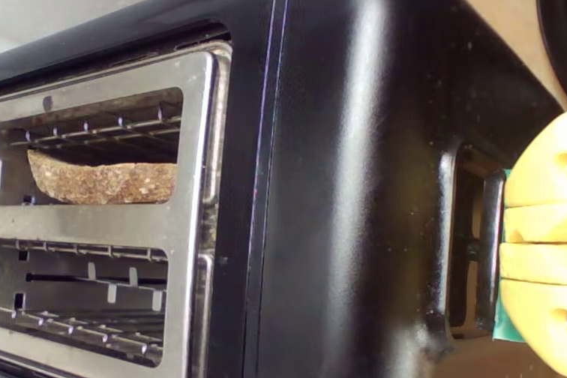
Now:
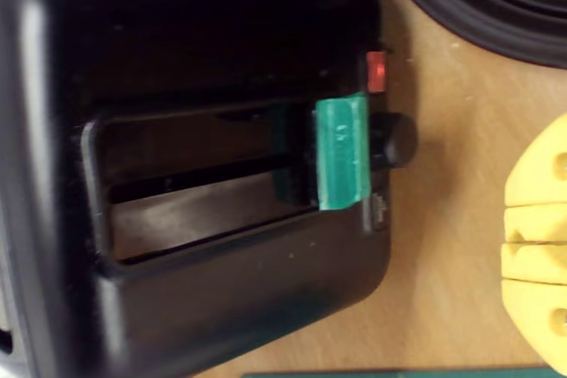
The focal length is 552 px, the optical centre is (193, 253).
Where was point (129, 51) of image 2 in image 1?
[471, 76]
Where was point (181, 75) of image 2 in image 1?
[496, 124]
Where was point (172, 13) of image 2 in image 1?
[492, 55]
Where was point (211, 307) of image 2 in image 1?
out of view
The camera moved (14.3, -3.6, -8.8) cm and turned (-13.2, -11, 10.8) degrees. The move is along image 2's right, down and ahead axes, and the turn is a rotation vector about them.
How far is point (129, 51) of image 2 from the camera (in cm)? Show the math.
In image 1: (471, 76)
Lens distortion: small
With the camera's turn undone = (471, 76) rotated by (13.2, 11, -10.8) degrees = (606, -192)
Shift in x = 606 − 129 = 477 px
Pixels from centre = 606 − 193 = 413 px
Depth = (focal length × move right − pixels from centre × move ahead) / shift = (552 × 14.3 − 413 × (-8.8)) / 477 = (7893.6 − (-3634.4)) / 477 = 11528 / 477 = 24.2 cm
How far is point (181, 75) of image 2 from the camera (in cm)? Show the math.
In image 1: (496, 124)
Lens distortion: small
With the camera's turn undone = (496, 124) rotated by (13.2, 11, -10.8) degrees = (644, -135)
Shift in x = 644 − 181 = 463 px
Pixels from centre = 644 − 193 = 451 px
Depth = (focal length × move right − pixels from centre × move ahead) / shift = (552 × 14.3 − 451 × (-8.8)) / 463 = (7893.6 − (-3968.8)) / 463 = 11862.4 / 463 = 25.6 cm
